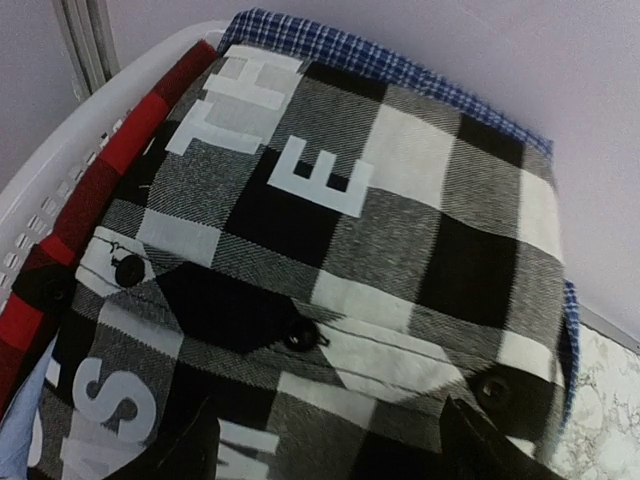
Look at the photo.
Operator: What direction should the gripper shift laterally to get farther from the fabric at column 34, row 282?
Robot: Right
Operator: The cloth at column 325, row 255 is where the fabric at column 34, row 282 has to end up. Which way does it move, left or right?
Robot: Right
